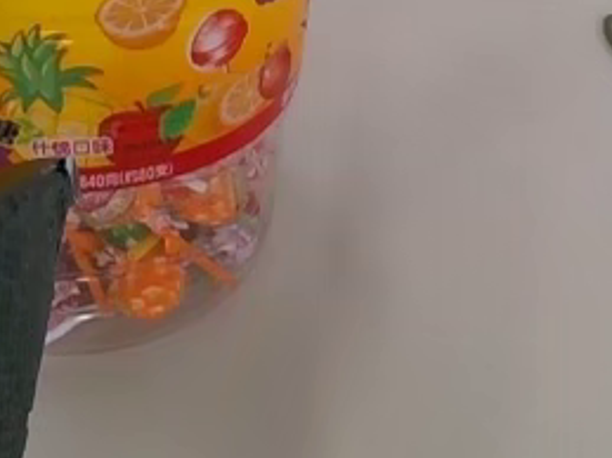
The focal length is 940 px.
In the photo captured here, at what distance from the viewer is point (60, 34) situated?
0.228 metres

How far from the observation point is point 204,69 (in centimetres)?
25.6

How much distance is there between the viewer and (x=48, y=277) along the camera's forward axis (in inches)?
3.96

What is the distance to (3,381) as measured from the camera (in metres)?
0.086

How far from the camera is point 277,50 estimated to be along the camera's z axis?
280 millimetres

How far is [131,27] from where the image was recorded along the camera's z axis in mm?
233
